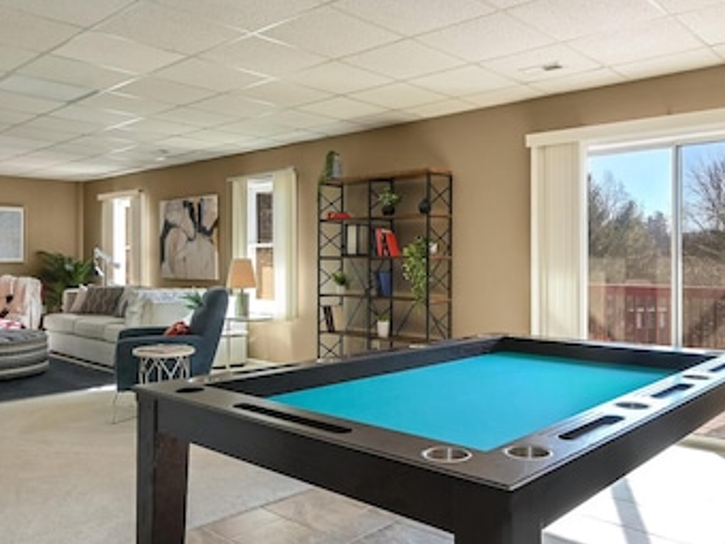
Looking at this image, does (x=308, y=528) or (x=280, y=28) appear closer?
(x=308, y=528)

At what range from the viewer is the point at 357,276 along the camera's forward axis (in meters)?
6.42

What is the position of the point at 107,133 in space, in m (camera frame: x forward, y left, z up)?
(6.57, 2.45, 1.33)

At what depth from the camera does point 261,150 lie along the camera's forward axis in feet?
24.3

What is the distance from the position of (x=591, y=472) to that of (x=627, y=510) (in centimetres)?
199

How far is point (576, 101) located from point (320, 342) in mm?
3356

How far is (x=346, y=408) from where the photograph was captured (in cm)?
208

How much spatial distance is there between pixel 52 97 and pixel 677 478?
197 inches

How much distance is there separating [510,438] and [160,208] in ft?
25.9

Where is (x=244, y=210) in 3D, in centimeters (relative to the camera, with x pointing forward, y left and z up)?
(771, 134, 70)

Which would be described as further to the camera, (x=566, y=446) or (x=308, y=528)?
(x=308, y=528)

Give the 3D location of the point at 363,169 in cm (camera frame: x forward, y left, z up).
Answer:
(629, -2, 96)

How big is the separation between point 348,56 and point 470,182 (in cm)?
179

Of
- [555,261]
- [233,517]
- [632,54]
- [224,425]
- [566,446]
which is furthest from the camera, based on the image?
[555,261]

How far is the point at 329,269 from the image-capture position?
6.70 metres

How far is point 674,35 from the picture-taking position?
3548mm

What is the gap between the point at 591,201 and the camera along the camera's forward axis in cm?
486

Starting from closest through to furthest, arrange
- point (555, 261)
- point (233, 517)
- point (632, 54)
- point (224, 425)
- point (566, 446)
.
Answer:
1. point (566, 446)
2. point (224, 425)
3. point (233, 517)
4. point (632, 54)
5. point (555, 261)

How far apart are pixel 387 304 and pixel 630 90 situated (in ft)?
9.12

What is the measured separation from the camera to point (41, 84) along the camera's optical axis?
4.76m

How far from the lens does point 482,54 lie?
3946 millimetres

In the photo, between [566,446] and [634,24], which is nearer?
[566,446]

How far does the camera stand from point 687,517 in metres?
3.01
